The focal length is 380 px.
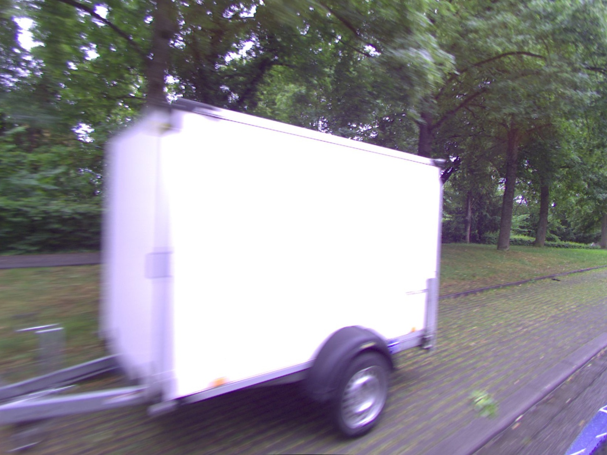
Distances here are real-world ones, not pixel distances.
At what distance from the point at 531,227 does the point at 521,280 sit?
3887 centimetres

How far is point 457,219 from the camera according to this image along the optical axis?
34218mm

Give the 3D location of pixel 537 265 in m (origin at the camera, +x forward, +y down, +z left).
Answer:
(12.25, 1.19, -7.66)

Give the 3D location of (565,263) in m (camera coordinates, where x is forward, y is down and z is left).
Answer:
(13.70, 1.28, -9.62)

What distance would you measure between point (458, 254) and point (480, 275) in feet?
8.60

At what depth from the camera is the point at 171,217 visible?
1.97 meters

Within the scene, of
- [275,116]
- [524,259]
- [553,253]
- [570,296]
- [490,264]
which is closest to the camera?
[275,116]

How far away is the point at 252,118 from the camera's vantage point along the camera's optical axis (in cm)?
224

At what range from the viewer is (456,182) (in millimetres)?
29690

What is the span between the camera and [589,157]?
356 inches

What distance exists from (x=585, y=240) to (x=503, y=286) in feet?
165

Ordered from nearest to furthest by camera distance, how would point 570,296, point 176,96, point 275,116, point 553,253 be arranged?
point 176,96
point 275,116
point 570,296
point 553,253

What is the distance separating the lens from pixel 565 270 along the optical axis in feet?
38.6

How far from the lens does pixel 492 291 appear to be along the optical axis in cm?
811

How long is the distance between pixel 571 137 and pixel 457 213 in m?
26.5

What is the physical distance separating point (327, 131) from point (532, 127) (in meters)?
15.1

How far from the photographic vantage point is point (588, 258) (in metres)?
16.1

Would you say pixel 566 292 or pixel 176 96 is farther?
pixel 566 292

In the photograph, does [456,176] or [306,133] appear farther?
[456,176]

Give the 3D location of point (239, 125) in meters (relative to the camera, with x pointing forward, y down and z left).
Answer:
(2.20, -0.57, 0.38)

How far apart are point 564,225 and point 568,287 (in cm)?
4196

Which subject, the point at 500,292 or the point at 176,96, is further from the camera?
the point at 500,292

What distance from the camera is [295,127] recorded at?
243 cm
